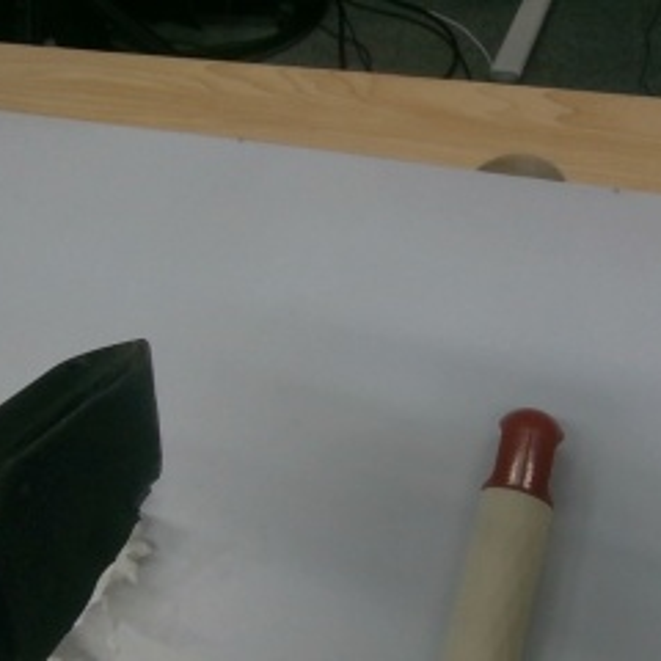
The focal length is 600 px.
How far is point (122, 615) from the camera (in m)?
0.200
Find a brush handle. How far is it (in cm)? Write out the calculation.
Pixel: (505, 565)
Opposite edges: (475, 531), (547, 548)
Span in pixels = √((547 − 475)² + (548 − 531)²) = 74 px
Actual span ≈ 2.3 cm
Distance from the camera = focal length × actual span ÷ span in pixels = 600 × 2.3 ÷ 74 = 18.6 cm
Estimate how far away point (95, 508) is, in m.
0.070
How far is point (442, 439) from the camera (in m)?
0.220
